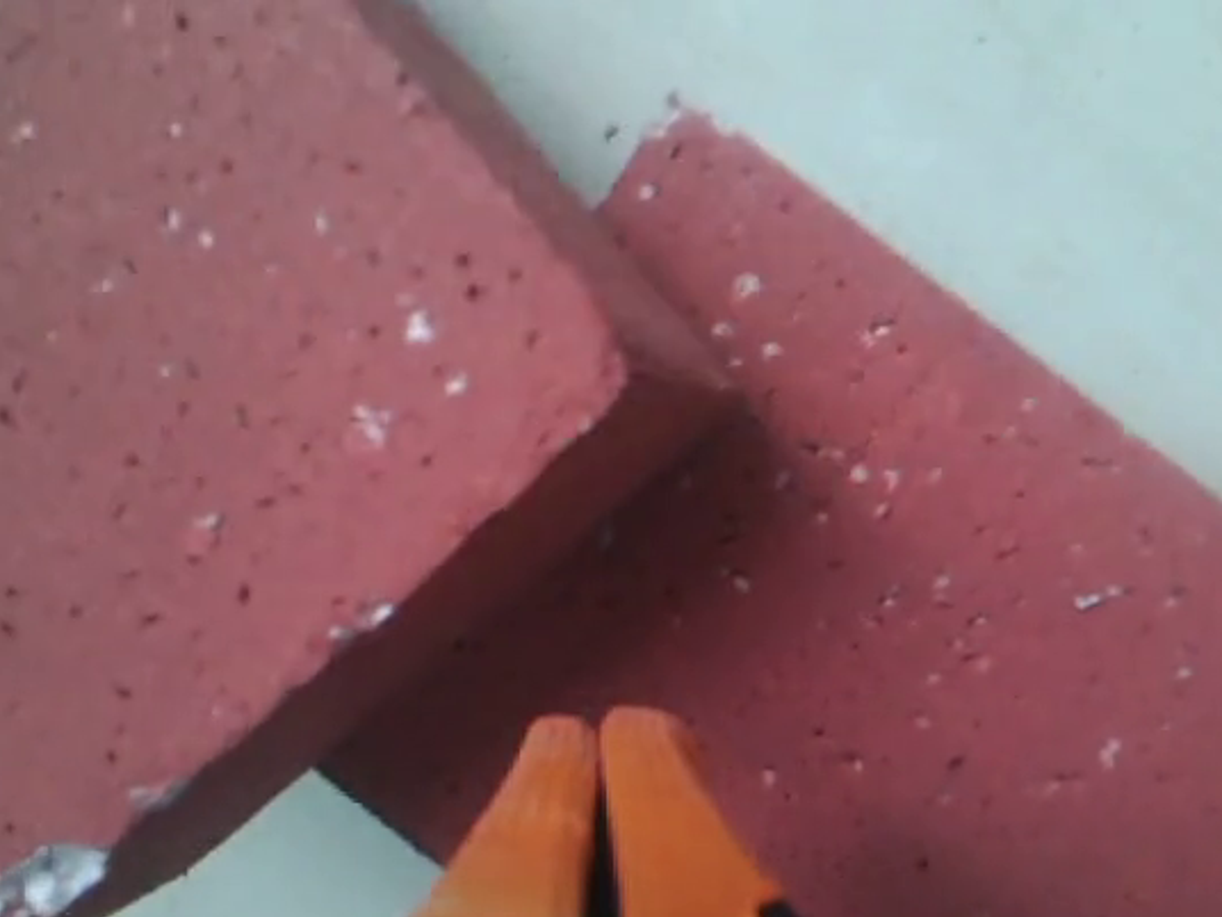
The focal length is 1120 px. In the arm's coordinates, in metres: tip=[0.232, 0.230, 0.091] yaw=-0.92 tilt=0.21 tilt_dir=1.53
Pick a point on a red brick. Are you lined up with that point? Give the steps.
Red brick: at (1040, 788)
Going straight down, the gripper lands at: (658, 635)
Offset right in the image ≈ 0.057 m
Offset up in the image ≈ -0.019 m
Image right, in the arm's axes = (cos(yaw), sin(yaw)) = (cos(-0.92), sin(-0.92)) = (0.606, -0.796)
Image up, in the arm's axes = (-sin(yaw), cos(yaw)) = (0.796, 0.606)
Move = offset right · image right + offset up · image up = 0.057 · (0.606, -0.796) + (-0.019) · (0.796, 0.606) = (0.019, -0.057) m
Goal = tip + move = (0.232, 0.230) + (0.019, -0.057) = (0.251, 0.173) m
Length of the move = √(0.019² + (-0.057)²) = 0.060 m
Lined up (within 0.02 m)? 0.060 ≥ 0.02, so no
